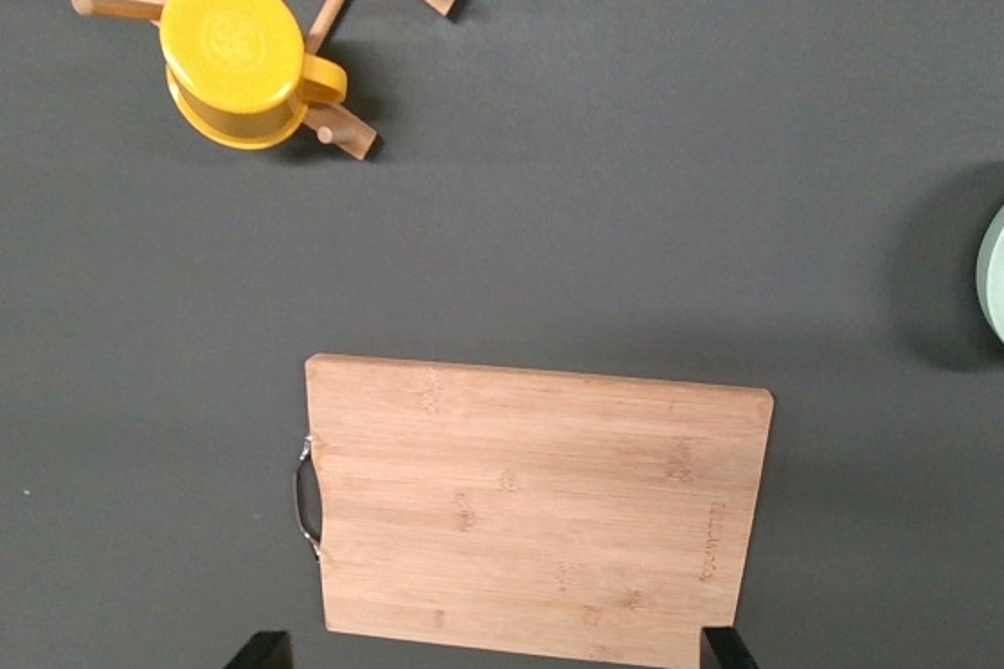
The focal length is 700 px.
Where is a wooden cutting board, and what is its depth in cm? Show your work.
Position in the image: (564, 515)
Edges: (320, 494), (749, 531)
Size in the image = √((749 - 320)² + (531 - 494)²) = 431 px
Actual size ≈ 32.3 cm
Distance = focal length · actual size / size in the image = 700 · 32.3 / 431 = 52.5 cm
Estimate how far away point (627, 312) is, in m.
0.476
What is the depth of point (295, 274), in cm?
48.8
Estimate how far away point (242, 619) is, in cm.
59.8
